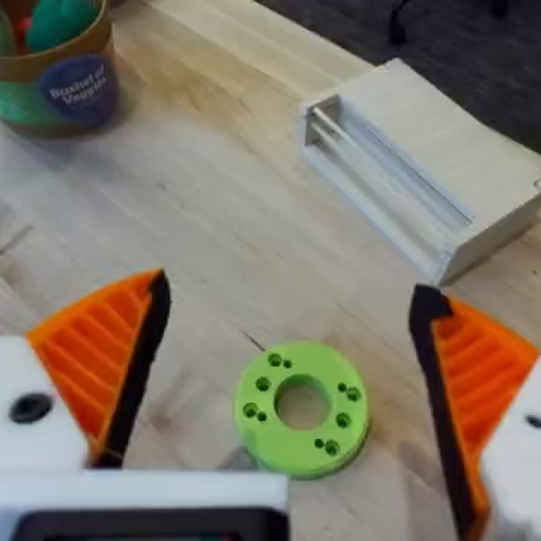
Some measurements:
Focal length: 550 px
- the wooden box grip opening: 120 millimeters.
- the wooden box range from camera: 424 millimeters.
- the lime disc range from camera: 374 millimeters.
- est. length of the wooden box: 191 millimeters.
